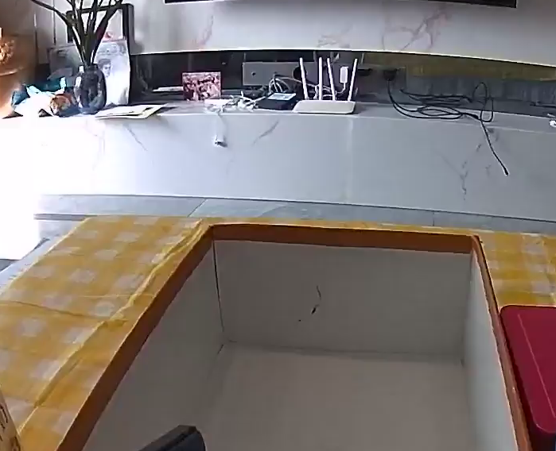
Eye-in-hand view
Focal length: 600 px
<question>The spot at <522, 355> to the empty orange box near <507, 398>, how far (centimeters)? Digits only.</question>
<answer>3</answer>
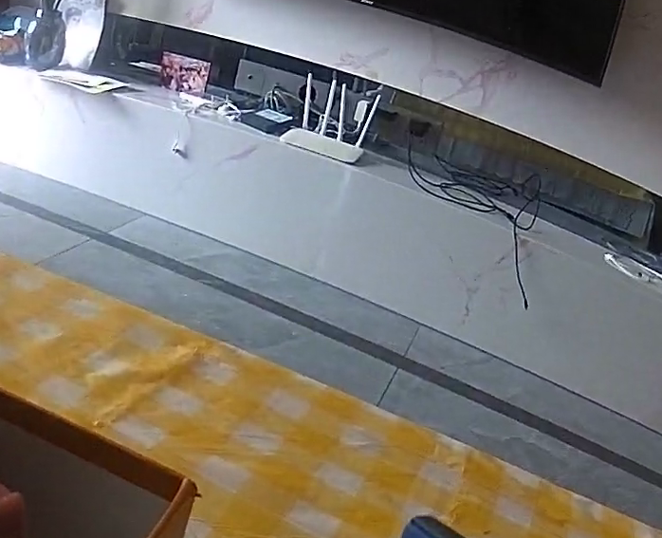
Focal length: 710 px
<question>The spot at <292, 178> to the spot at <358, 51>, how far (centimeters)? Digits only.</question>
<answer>41</answer>
